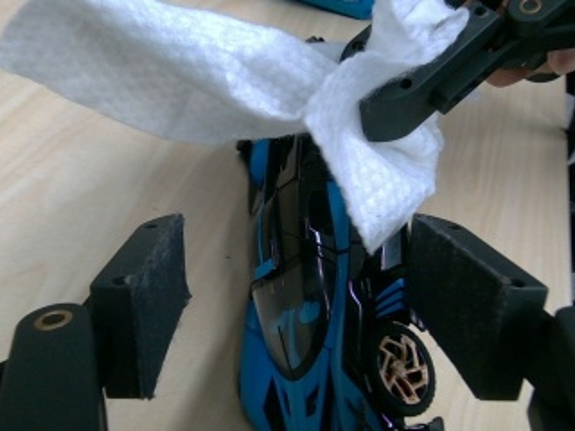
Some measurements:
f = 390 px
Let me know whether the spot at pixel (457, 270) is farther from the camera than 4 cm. Yes
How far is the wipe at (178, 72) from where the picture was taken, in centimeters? Approx. 9.9 cm
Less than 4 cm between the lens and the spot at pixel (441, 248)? No
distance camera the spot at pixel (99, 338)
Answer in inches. Approx. 2.6 in
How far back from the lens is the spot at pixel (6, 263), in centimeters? Approx. 13.5 cm
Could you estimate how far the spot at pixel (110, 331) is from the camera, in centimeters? Approx. 6.8 cm
